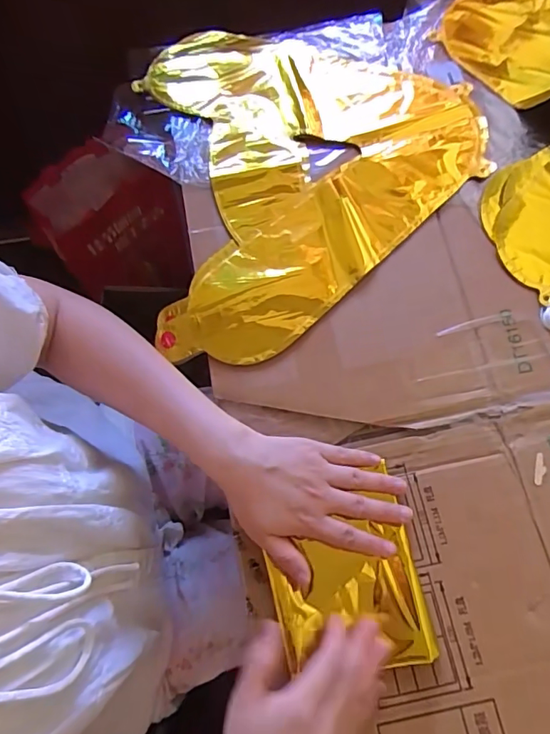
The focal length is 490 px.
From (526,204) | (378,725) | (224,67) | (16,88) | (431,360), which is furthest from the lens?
(16,88)

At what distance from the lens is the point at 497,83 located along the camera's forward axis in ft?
1.839

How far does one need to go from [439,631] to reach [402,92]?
21.13 inches

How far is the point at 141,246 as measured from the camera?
1085 millimetres

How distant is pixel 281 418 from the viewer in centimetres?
44.1

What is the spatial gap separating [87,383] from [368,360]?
248 millimetres

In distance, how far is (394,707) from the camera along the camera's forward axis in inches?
14.56

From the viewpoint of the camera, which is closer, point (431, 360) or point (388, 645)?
point (388, 645)

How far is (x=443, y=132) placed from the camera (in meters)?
0.523

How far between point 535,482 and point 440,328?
0.156 m

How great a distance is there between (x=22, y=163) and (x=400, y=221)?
99.3 centimetres

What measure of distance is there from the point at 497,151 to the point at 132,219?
743mm

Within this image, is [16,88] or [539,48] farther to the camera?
[16,88]

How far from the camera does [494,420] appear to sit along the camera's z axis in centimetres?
43.3

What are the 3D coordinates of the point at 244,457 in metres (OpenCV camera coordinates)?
(-0.025, 0.072, 0.388)

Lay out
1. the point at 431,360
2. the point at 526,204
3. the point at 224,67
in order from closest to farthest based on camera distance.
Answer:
the point at 431,360 < the point at 526,204 < the point at 224,67

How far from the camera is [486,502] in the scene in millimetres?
412

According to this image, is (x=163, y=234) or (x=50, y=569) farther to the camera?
(x=163, y=234)

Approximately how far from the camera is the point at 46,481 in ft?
0.989

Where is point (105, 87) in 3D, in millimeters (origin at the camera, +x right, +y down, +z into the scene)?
(-330, -545, 953)

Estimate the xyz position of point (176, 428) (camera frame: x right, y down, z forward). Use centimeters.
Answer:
(-8.0, 5.0, 39.8)

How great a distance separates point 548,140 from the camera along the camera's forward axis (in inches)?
20.59

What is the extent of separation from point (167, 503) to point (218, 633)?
0.161 meters
